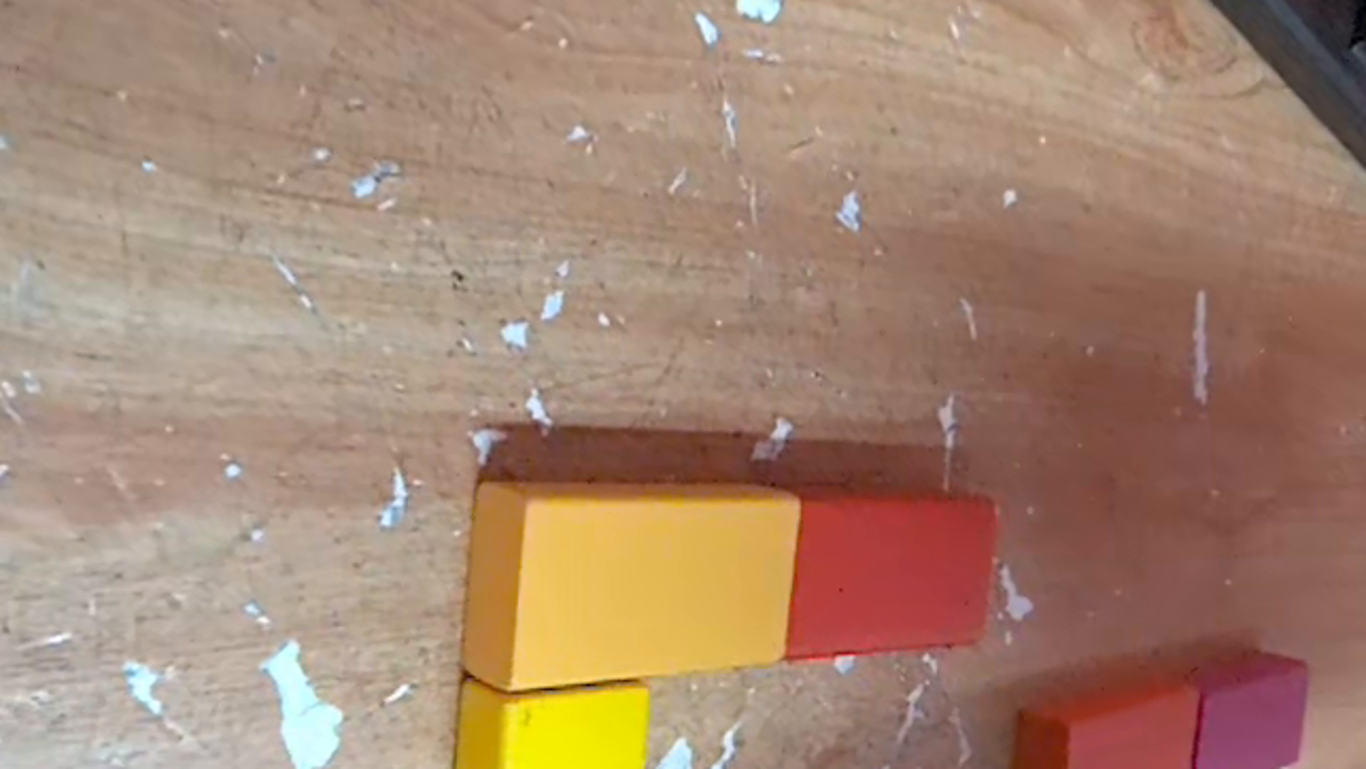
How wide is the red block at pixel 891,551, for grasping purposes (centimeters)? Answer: 2.9 cm
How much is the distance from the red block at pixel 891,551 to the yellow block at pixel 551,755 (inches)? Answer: 3.3 in
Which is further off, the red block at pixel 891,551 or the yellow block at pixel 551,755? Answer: the red block
